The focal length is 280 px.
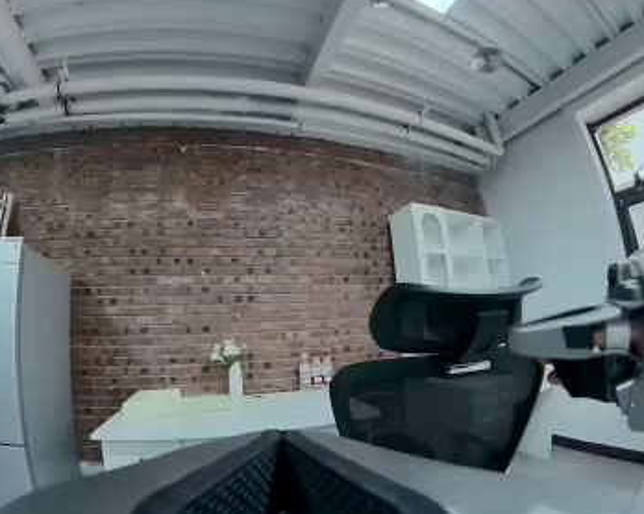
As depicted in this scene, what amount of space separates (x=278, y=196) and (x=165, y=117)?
0.919m

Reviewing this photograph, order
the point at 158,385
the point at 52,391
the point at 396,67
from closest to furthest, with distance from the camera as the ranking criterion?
the point at 52,391 < the point at 158,385 < the point at 396,67

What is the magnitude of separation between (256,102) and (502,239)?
220.4 cm

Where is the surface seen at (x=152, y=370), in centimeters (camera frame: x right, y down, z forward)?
(-96.2, 63.4, 132.4)

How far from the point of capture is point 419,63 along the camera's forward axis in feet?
6.363

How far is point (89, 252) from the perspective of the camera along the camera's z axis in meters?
1.348

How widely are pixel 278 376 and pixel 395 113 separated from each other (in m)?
1.953

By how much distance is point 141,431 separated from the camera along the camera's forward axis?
830mm

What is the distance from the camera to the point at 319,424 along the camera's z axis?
1.018m

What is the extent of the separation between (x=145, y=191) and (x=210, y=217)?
458mm

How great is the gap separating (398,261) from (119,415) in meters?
1.960

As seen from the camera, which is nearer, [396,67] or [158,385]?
[158,385]

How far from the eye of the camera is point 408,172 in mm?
2432

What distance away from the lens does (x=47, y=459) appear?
0.687 meters

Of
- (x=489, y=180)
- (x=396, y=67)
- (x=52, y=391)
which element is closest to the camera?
(x=52, y=391)

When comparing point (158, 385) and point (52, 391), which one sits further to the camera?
point (158, 385)

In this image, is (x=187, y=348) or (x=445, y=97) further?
(x=445, y=97)

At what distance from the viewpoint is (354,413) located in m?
0.507

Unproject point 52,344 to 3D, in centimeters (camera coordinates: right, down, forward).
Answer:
(-131.2, 39.0, 95.2)

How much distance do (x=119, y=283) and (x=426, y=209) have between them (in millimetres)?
2032

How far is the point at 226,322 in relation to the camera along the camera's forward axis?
1560 millimetres

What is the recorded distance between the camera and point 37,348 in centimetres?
82.0

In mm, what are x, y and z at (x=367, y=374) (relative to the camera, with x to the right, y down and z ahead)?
(94, 230, 521)
